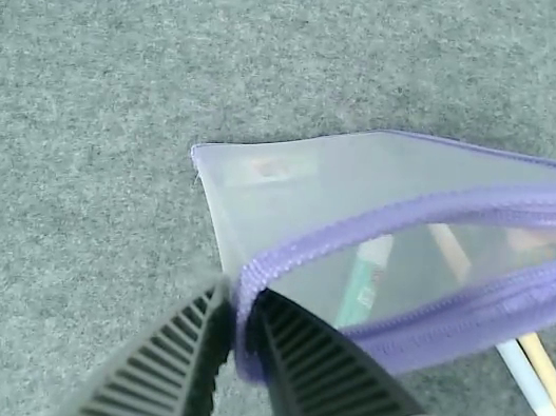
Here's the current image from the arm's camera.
1. distance the surface at column 326, row 358 and the surface at column 153, row 136
Measure in mm. Return JSON.
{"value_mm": 253}
2. What is the distance between the camera and the surface at column 249, row 299, in mm? Return JSON.
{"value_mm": 111}
3. Looking at this photo, what's the depth of the surface at column 214, row 107, in mm? Return JSON.
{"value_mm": 323}
4. The surface at column 308, row 345 and the surface at column 132, row 64: which is further from the camera? Return JSON.
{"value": "surface at column 132, row 64"}
5. Give the depth of the surface at column 153, row 136 relative to the camera. Measure in mm. Return JSON.
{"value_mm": 318}
6. Tell me how far into the scene the surface at column 326, row 358 sits, measured from the camera. Measure in mm. Return JSON.
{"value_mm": 96}
